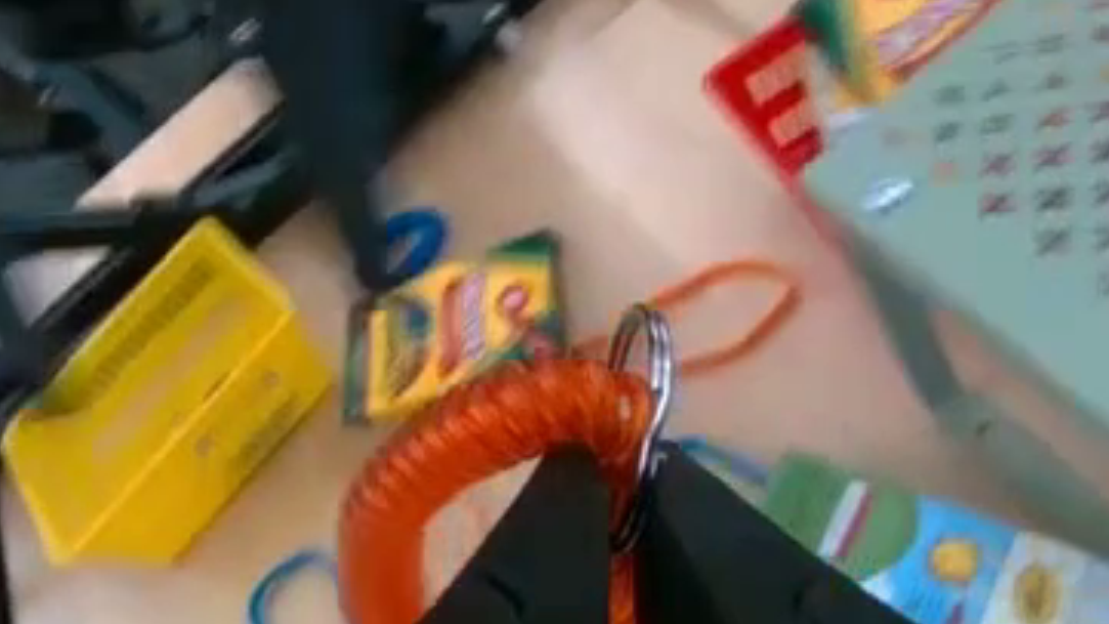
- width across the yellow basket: 0.158 m
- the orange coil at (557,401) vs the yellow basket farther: the yellow basket
